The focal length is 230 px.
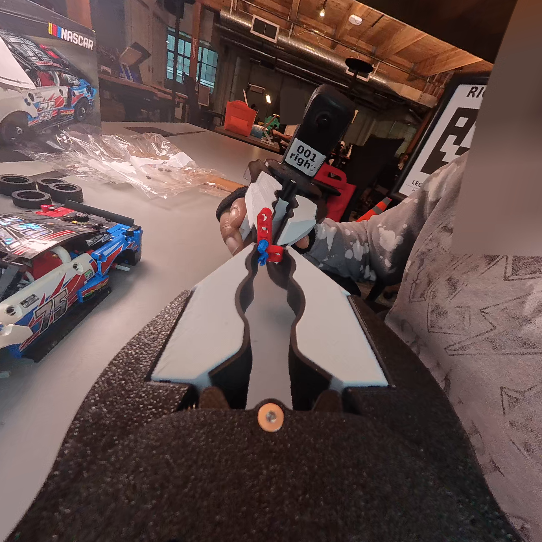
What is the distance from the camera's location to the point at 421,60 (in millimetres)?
4841

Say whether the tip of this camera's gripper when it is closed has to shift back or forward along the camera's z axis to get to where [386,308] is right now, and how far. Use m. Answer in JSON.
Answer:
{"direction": "forward", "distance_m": 0.364}

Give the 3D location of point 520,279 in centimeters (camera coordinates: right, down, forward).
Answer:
(19.2, 0.7, 17.5)

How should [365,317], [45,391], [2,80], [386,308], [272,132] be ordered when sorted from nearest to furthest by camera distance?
[365,317], [45,391], [2,80], [386,308], [272,132]

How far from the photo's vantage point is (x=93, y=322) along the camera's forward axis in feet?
0.764

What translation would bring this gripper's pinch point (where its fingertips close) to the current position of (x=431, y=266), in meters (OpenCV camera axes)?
(0.183, 0.009, 0.107)

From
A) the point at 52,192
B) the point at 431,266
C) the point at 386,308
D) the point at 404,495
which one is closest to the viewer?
the point at 404,495

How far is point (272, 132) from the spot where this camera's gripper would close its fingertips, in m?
3.859

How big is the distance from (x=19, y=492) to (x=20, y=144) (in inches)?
24.01

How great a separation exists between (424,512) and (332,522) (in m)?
0.016

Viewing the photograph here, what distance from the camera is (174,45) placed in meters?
4.406

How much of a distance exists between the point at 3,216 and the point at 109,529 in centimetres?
30.7

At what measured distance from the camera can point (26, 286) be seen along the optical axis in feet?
0.642

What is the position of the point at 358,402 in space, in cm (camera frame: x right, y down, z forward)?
(2.2, 3.4, 5.8)

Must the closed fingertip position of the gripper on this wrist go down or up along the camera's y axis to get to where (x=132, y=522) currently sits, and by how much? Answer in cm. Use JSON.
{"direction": "down", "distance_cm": 5.6}

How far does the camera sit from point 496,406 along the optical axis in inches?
6.45

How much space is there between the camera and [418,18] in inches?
113.91

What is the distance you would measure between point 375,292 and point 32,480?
29.26 inches

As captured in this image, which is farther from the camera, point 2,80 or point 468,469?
point 2,80

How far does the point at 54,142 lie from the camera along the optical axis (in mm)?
482

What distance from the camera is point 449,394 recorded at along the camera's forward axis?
202 millimetres

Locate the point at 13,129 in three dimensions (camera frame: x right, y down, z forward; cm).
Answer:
(-49.1, -26.9, 43.4)

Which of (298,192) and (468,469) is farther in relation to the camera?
(298,192)

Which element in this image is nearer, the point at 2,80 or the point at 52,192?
the point at 2,80

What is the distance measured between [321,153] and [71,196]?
16.53 inches

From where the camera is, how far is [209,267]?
0.365 metres

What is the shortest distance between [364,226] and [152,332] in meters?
0.408
